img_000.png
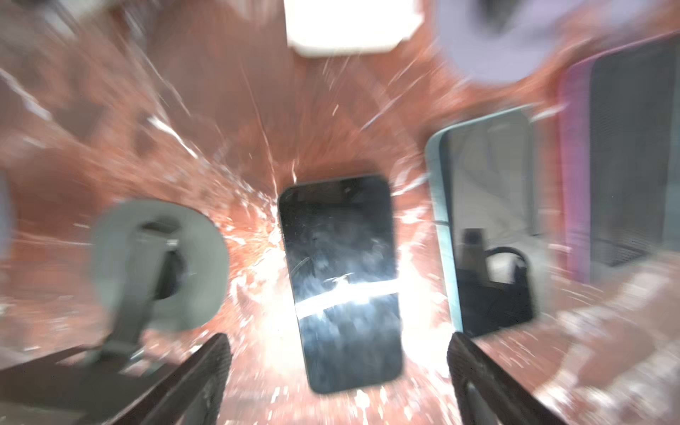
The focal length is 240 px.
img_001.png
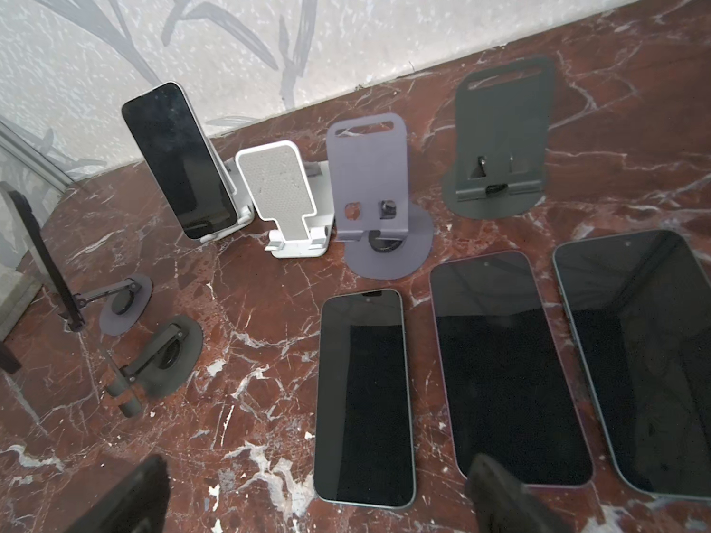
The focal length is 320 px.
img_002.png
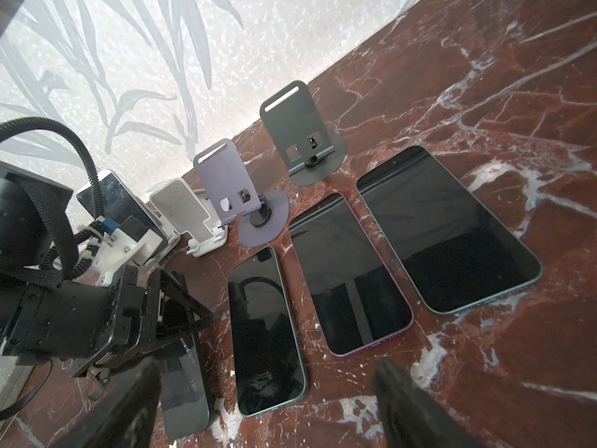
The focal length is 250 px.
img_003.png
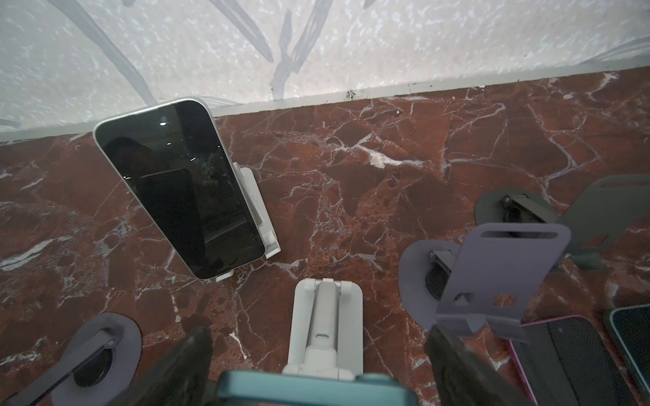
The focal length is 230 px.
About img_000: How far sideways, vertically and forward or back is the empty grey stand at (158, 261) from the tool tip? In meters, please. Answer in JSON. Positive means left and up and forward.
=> {"left_m": 0.101, "up_m": 0.004, "forward_m": 0.048}
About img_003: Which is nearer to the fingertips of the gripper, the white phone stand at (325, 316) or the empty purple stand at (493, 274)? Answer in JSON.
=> {"result": "white phone stand"}
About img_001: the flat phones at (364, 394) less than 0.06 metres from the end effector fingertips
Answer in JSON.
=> {"result": false}
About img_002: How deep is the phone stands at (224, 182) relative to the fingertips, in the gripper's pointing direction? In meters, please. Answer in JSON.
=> {"result_m": 0.221}
